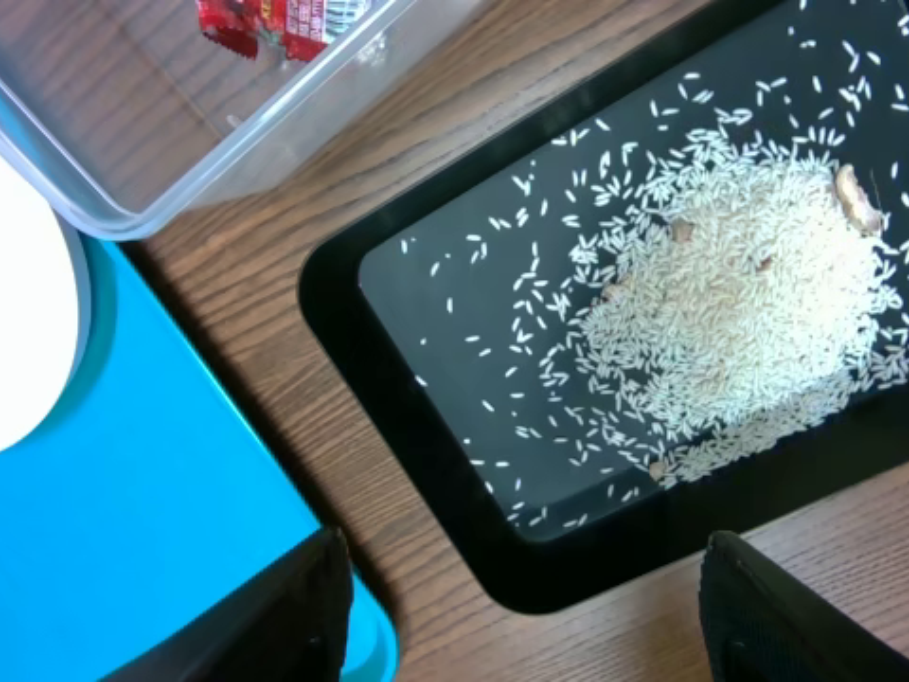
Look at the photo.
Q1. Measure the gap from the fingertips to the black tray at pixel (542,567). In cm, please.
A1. It measures 21.6 centimetres.

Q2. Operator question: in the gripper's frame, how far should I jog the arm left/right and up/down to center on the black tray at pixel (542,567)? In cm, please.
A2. Shift 0.9 centimetres to the right and 15.3 centimetres down.

